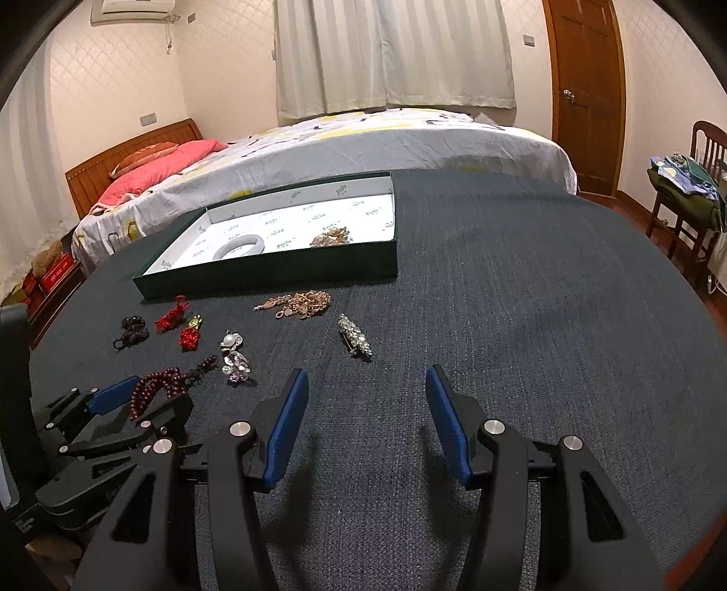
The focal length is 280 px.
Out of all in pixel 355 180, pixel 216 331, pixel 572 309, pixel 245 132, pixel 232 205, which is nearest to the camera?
pixel 572 309

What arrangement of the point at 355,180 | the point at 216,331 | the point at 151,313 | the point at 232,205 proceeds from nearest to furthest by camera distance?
the point at 216,331, the point at 151,313, the point at 355,180, the point at 232,205

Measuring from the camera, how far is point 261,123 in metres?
1.699

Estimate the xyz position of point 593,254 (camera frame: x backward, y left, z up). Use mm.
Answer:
(-224, -245, 55)

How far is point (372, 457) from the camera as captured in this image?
0.127 m

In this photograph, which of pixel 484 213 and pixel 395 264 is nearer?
pixel 395 264

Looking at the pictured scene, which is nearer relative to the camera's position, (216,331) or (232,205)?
(216,331)

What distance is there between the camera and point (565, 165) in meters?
0.476

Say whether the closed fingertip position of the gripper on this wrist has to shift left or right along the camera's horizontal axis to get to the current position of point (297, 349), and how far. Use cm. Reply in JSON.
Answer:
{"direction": "left", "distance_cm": 5.0}

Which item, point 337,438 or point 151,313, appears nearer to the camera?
point 337,438

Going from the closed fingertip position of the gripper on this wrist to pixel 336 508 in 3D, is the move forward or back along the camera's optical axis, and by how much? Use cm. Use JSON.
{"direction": "back", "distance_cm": 2.2}

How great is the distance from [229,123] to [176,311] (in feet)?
7.444

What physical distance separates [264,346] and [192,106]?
2579mm

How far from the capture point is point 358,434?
0.138m

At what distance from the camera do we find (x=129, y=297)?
0.966 ft

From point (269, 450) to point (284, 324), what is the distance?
150 millimetres

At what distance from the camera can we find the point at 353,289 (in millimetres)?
230

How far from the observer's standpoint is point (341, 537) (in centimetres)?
9.6

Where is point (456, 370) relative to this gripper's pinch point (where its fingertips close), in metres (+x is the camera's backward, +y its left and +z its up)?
(-0.028, -0.052, -0.003)

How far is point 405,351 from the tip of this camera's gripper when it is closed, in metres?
0.053

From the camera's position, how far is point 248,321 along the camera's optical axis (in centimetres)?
21.9

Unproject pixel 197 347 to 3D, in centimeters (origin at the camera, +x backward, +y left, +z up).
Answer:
(-20.3, 14.4, -3.6)

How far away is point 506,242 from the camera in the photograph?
254mm

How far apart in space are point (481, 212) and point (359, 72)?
1769mm

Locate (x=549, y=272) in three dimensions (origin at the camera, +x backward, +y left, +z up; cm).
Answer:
(-21.2, -16.4, 2.9)

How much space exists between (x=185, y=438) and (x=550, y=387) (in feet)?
0.764

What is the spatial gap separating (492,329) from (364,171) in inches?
20.16
